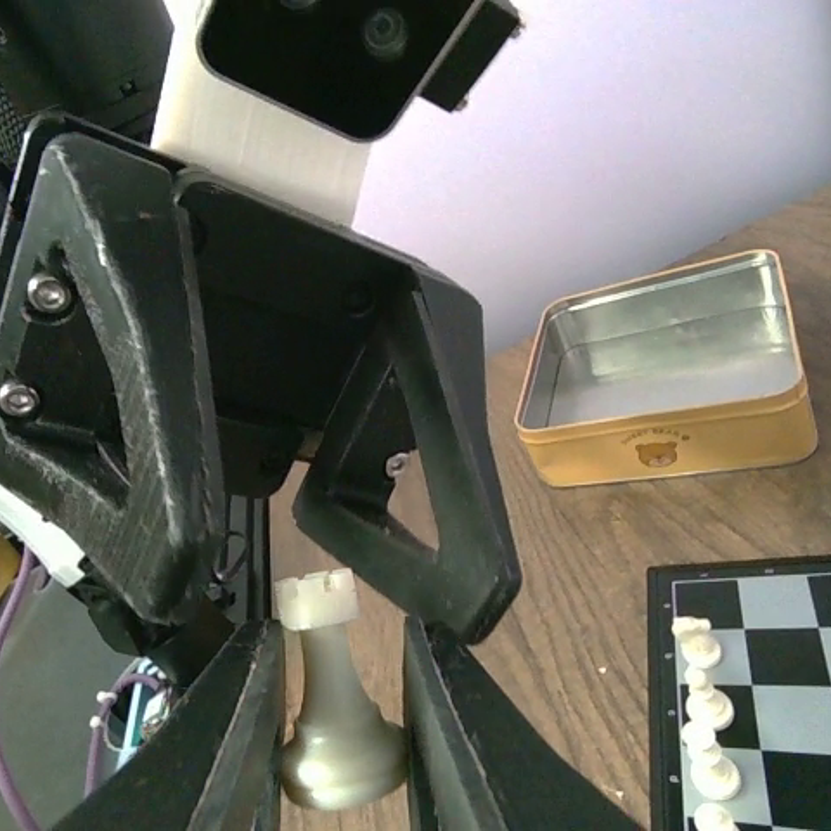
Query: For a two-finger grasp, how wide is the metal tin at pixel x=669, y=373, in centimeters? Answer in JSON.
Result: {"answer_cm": 20.8}
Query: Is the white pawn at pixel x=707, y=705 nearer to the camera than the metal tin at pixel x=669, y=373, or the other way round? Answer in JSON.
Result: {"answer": "white pawn"}
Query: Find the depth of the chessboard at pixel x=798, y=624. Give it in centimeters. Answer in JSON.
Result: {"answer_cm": 33.0}
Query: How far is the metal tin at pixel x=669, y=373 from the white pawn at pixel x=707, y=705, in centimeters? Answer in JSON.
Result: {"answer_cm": 31.5}
